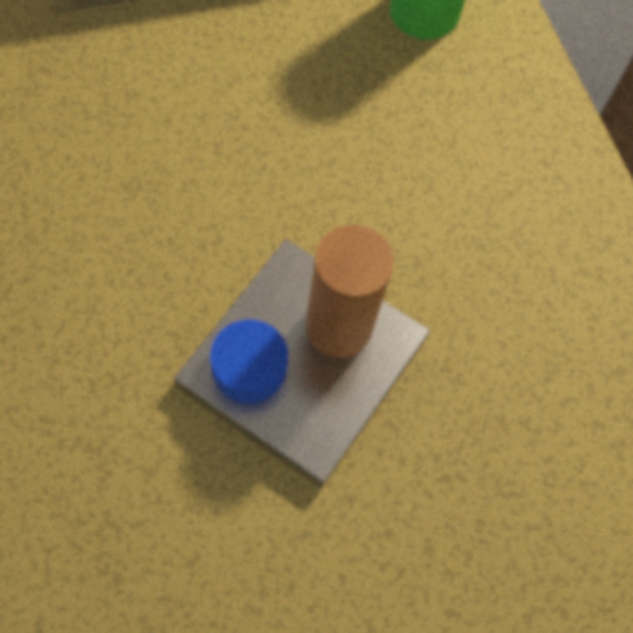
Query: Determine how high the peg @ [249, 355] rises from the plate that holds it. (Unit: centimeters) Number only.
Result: 1.2
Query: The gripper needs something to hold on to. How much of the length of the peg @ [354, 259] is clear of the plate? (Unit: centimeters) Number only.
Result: 5.4
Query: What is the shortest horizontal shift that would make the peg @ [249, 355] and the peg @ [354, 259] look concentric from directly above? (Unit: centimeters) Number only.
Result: 3.7
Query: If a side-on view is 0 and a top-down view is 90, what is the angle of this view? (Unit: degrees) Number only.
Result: 66
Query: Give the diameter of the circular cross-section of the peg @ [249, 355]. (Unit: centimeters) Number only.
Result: 2.8
